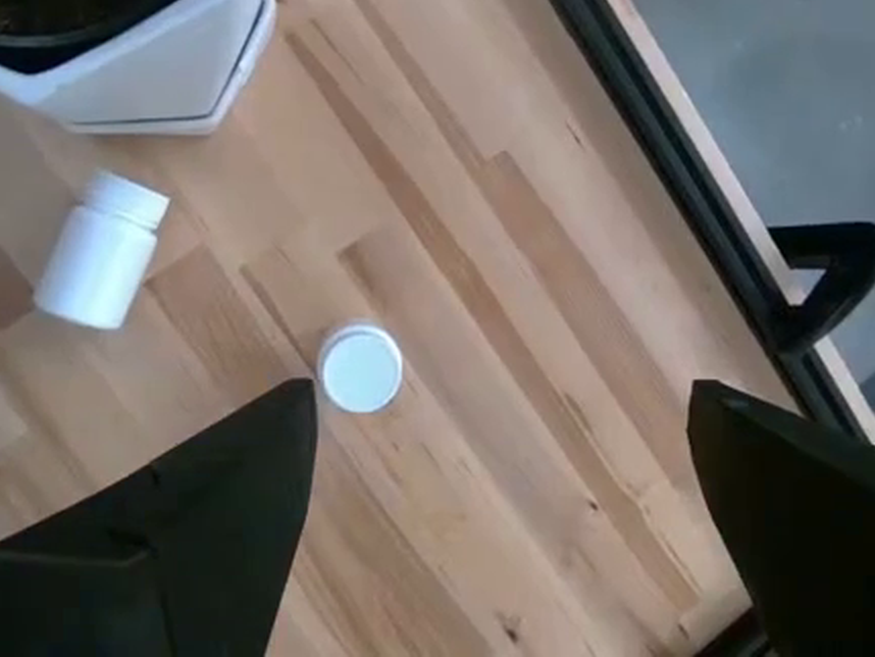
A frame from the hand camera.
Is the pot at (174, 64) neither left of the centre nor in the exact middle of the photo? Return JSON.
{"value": "no"}
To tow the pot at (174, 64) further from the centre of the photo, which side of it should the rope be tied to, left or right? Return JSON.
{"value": "left"}
